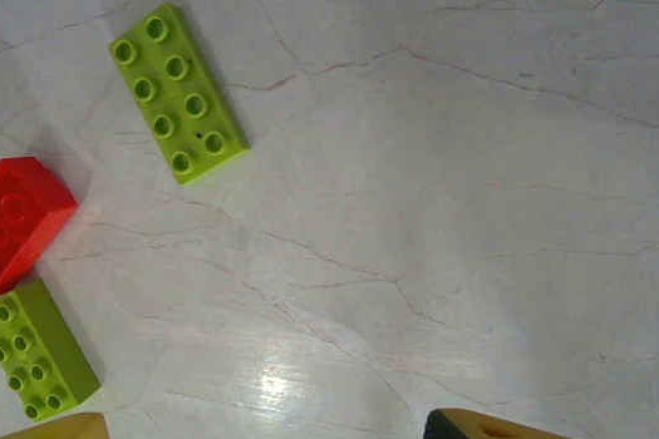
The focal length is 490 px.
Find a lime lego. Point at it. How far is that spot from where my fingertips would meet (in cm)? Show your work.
Where the fingertips would meet: at (266, 438), depth ≈ 9.3 cm
Lime lego: at (178, 90), depth ≈ 19.2 cm
Ahead = object depth - fingertip depth = 19.2 - 9.3 = 9.9 cm
Right of the fingertips ≈ -3.3 cm
Down from the fingertips ≈ -9.8 cm
Total distance = √(ahead² + right² + down²) = √(9.9² + (-3.3)² + (-9.8)²) = 14.3 cm
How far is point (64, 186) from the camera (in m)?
0.23
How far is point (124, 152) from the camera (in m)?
0.22
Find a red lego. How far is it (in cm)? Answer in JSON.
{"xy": [8, 227], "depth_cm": 21.6}
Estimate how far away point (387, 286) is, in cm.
19.6
